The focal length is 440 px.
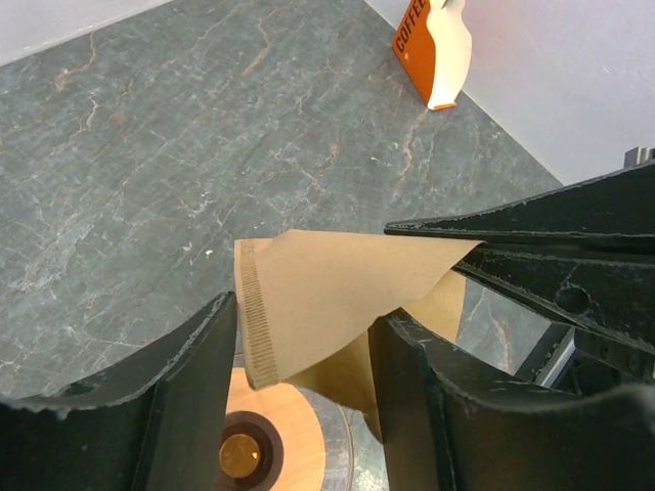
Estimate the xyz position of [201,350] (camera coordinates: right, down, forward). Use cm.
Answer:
(-2.7, 2.3, 9.5)

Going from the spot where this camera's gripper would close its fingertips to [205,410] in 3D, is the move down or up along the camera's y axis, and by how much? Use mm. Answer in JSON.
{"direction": "down", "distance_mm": 18}

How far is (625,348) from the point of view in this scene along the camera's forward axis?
0.456 feet

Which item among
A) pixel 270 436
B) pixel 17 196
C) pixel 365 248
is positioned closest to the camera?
pixel 365 248

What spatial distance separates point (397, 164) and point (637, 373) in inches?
20.46

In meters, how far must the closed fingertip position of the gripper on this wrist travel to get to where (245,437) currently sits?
0.21

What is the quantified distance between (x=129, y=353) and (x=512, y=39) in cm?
69.0

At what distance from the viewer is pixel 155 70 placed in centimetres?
58.4

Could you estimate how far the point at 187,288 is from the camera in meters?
0.48

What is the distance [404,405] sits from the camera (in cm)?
9.4

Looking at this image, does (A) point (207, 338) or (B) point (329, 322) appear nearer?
(A) point (207, 338)

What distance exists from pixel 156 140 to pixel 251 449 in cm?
39.2

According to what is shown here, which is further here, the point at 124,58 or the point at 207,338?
the point at 124,58

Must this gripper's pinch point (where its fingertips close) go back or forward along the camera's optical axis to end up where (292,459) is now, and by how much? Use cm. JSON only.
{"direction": "forward", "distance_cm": 16.2}

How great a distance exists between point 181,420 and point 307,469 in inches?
10.40

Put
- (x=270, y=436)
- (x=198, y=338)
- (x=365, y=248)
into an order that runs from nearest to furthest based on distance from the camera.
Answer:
(x=198, y=338) → (x=365, y=248) → (x=270, y=436)

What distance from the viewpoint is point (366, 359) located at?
14.6 cm

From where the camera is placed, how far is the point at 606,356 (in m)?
0.15

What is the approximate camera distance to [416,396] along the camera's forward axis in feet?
0.28

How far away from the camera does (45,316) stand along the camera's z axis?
42.8cm

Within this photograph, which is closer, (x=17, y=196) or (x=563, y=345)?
(x=17, y=196)

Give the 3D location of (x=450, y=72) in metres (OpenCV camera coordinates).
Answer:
(0.180, -0.255, 0.655)

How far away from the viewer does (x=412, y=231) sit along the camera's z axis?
0.17 metres

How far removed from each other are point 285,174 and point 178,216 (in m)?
0.15

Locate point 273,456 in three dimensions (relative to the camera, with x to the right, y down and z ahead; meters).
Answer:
(-0.038, 0.149, 0.308)

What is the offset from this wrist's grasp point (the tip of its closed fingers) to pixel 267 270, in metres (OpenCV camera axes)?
(-0.012, -0.010, 0.006)
